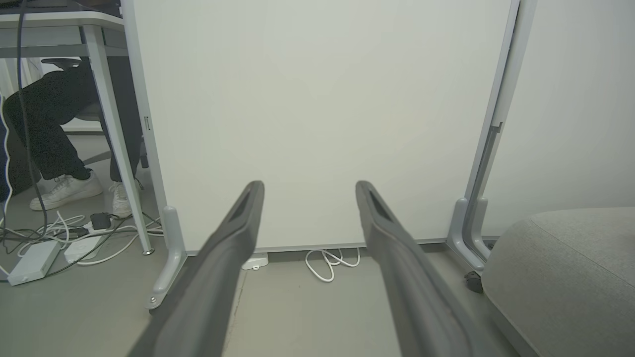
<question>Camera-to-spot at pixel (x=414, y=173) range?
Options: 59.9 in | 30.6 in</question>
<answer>30.6 in</answer>
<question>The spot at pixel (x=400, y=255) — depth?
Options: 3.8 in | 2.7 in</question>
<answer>2.7 in</answer>
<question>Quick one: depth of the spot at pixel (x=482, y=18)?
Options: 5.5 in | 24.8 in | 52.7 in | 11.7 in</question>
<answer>24.8 in</answer>
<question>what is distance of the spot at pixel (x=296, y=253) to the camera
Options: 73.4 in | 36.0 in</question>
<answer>36.0 in</answer>
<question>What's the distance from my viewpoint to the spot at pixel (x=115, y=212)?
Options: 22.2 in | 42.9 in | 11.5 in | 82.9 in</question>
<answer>42.9 in</answer>
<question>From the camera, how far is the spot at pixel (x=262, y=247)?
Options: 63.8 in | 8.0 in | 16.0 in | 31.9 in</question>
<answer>31.9 in</answer>
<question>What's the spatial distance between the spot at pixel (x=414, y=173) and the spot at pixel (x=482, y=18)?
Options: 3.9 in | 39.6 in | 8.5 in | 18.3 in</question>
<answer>18.3 in</answer>
